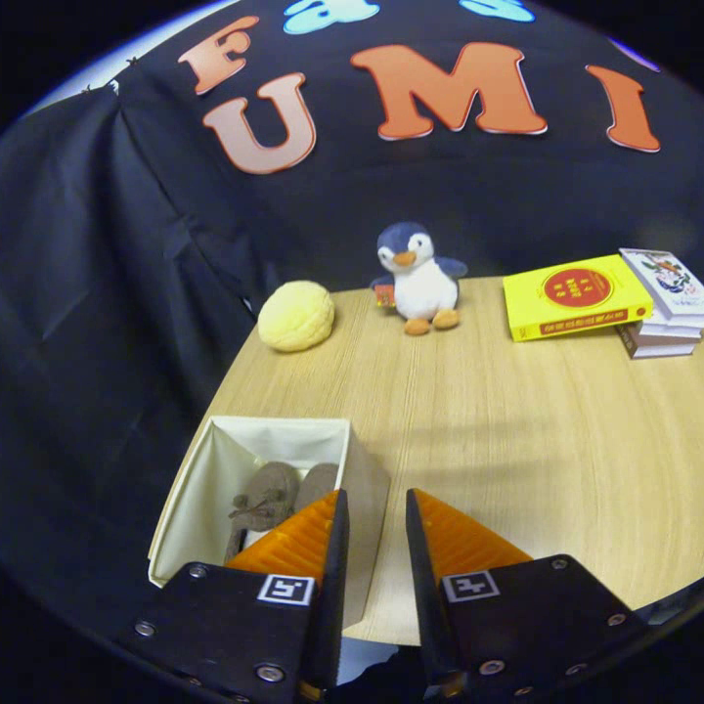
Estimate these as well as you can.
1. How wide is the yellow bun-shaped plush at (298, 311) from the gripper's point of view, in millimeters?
approximately 151 millimeters
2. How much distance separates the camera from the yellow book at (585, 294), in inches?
approximately 18 inches
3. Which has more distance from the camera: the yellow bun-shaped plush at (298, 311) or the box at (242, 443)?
the yellow bun-shaped plush
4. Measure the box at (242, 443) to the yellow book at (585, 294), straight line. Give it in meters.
approximately 0.60 meters
